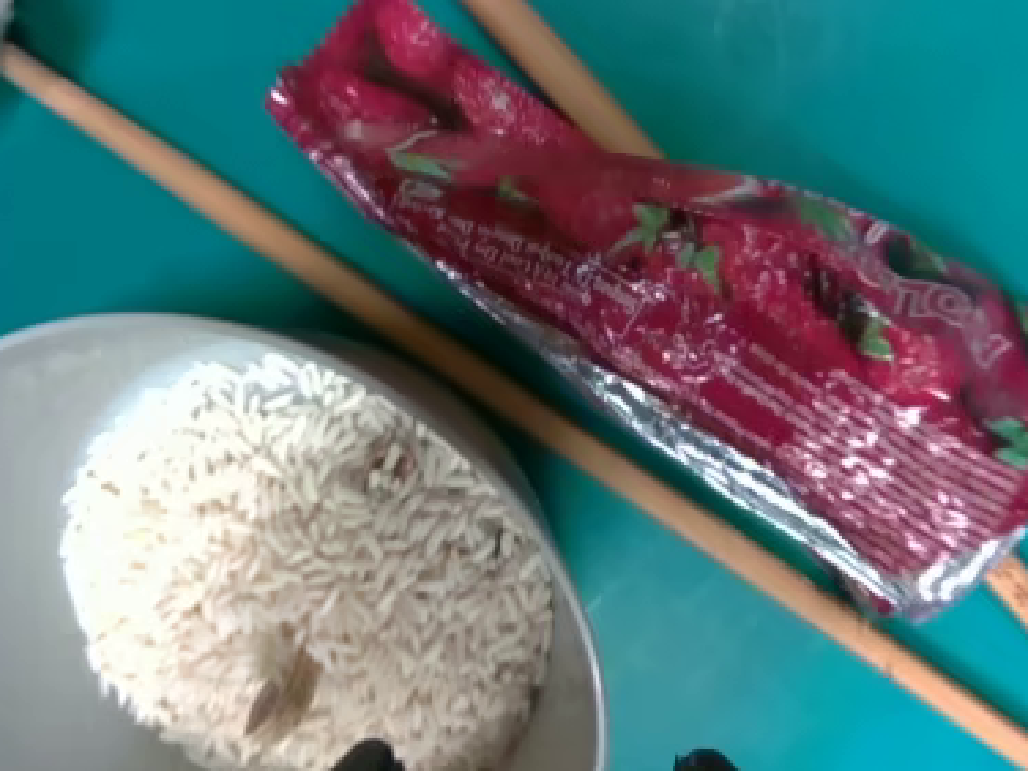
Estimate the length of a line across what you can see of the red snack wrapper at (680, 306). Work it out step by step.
Physical span ~ 4.2 cm
Opposite edges: (606, 408), (772, 180)
Apparent span = sqrt((772 - 606)**2 + (408 - 180)**2) = 282 px
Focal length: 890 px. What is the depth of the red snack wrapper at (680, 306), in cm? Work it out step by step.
Depth = focal length * physical span / apparent span = 890 * 4.2 / 282 = 13.3 cm
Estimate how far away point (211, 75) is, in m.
0.145
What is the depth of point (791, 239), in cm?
12.1
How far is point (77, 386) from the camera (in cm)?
14.5
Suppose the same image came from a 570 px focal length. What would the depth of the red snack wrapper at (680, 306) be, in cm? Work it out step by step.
Depth = focal length * physical span / apparent span = 570 * 4.2 / 282 = 8.5 cm
